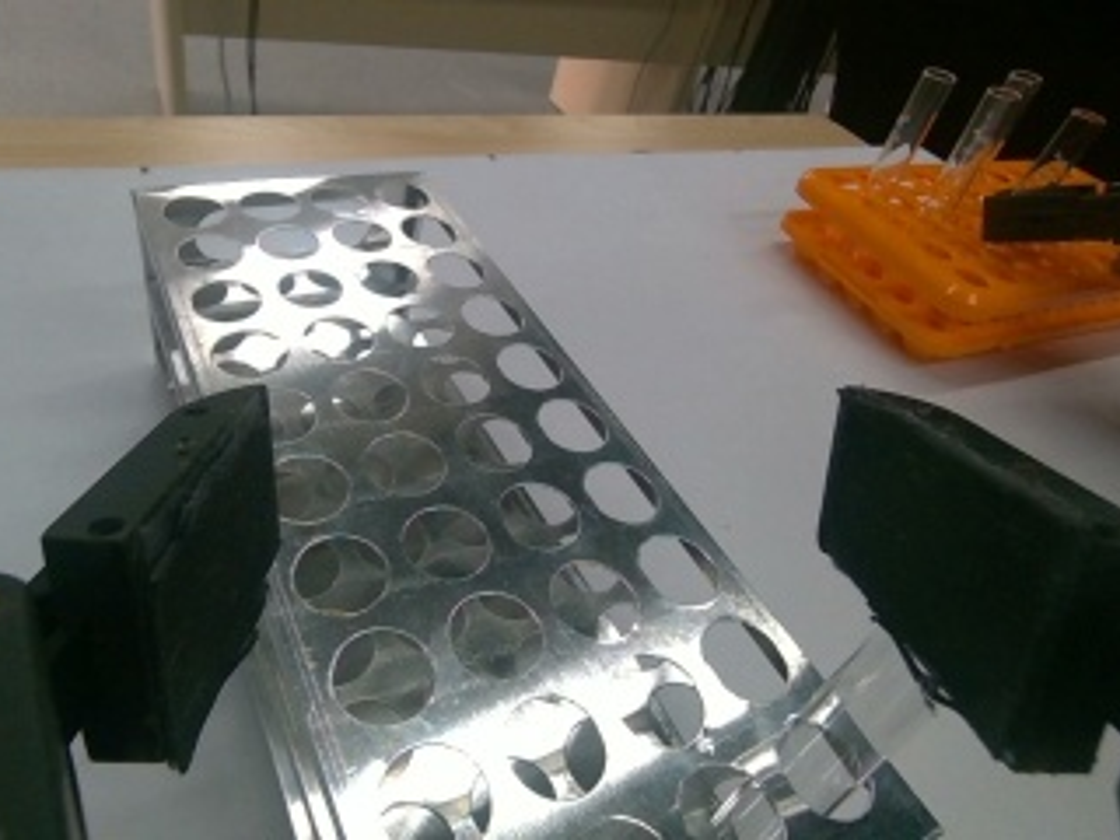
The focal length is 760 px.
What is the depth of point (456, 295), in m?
0.226
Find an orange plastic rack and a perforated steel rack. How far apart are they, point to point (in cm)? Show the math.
Orange plastic rack: at (964, 295), depth ~ 34.8 cm
Perforated steel rack: at (516, 621), depth ~ 15.0 cm
Difference across the image ~ 24.0 cm
Depth difference = 34.8 - 15.0 = 19.8 cm
Total distance = sqrt(difference across the image**2 + depth difference**2) = sqrt(24.0**2 + 19.8**2) = 31.1 cm
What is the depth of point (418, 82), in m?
2.249
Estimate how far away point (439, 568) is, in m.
0.156
